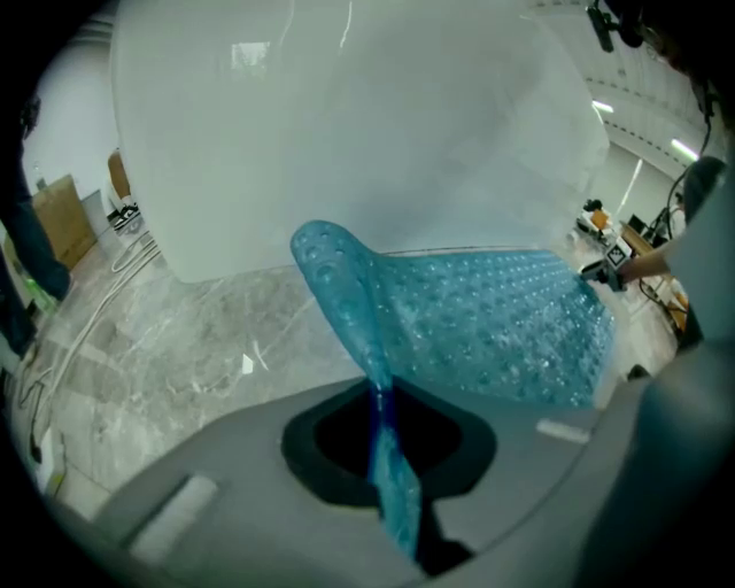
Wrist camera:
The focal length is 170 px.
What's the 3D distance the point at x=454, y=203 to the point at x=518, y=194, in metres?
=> Somewhere around 0.209 metres.
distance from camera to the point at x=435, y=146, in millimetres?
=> It's roughly 207 millimetres from the lens.
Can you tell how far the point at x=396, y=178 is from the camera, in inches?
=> Looks like 9.1 inches.
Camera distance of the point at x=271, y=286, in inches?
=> Its depth is about 9.4 inches.
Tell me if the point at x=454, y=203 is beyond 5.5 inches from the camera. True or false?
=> True
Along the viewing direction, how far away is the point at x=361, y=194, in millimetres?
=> Estimated at 236 millimetres.
